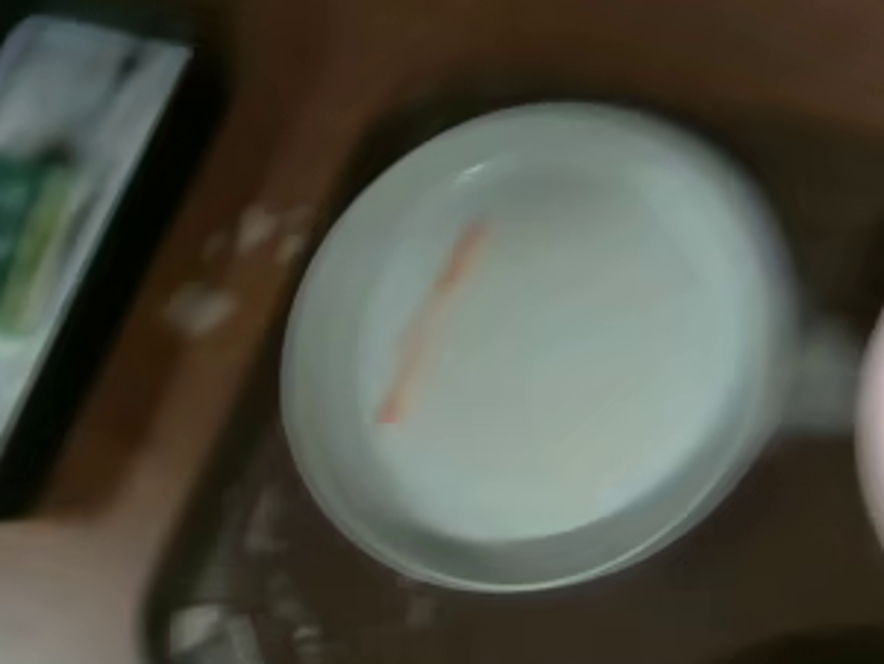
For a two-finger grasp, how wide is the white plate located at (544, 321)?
About 188 millimeters.
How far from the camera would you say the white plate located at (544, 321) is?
About 363 millimeters.
